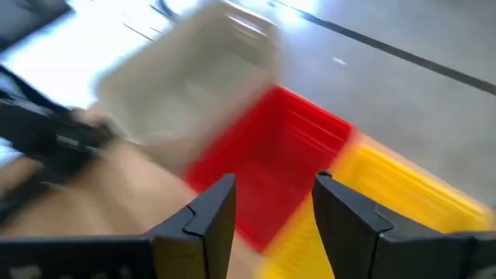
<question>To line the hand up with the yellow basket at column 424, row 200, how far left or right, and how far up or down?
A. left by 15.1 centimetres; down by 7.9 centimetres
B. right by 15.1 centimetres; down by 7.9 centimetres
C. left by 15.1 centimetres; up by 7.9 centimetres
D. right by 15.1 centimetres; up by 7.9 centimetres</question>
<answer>B</answer>
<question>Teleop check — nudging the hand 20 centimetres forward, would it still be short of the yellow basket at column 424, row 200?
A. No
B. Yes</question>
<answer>A</answer>
